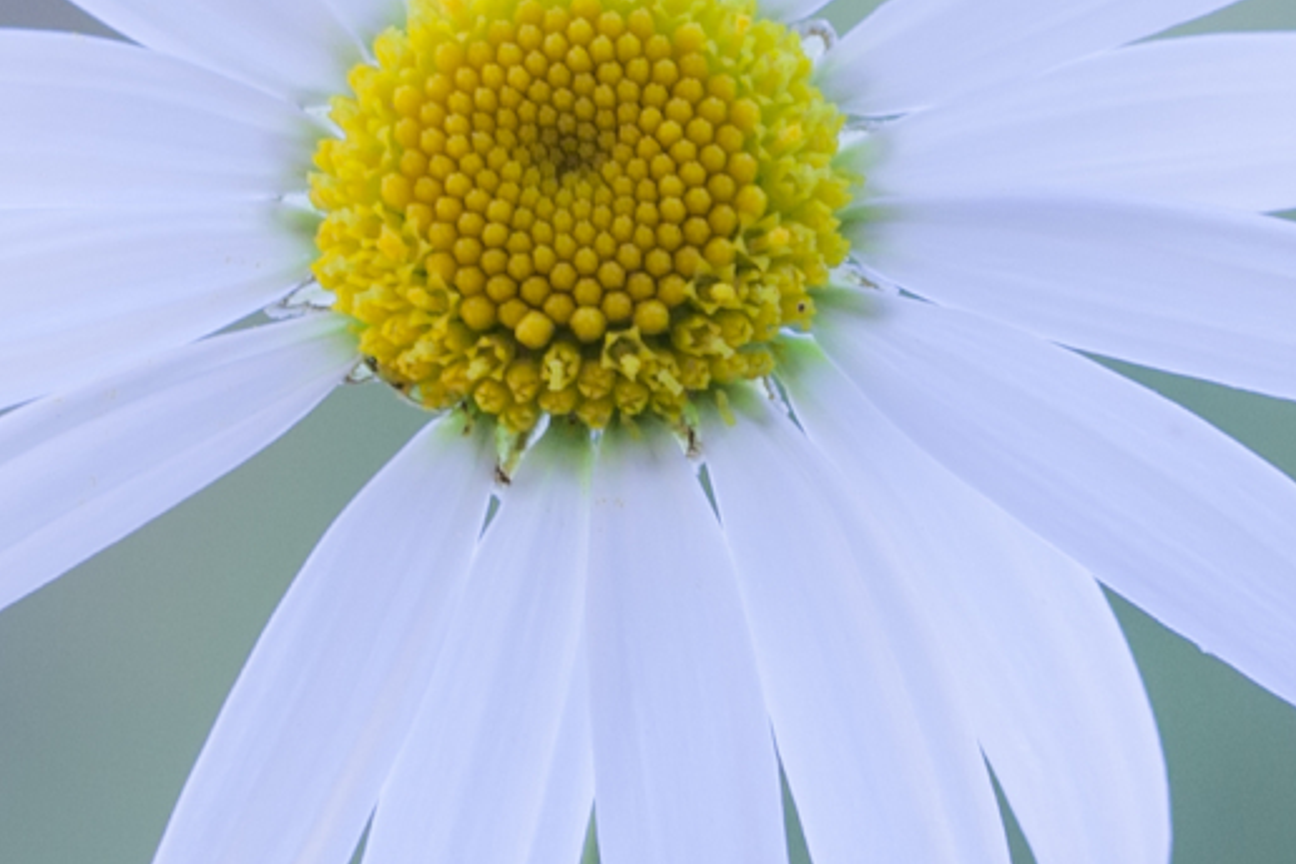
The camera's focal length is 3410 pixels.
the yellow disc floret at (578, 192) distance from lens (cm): 9.2
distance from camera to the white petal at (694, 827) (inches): 3.4
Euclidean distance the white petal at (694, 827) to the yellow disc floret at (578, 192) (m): 0.018
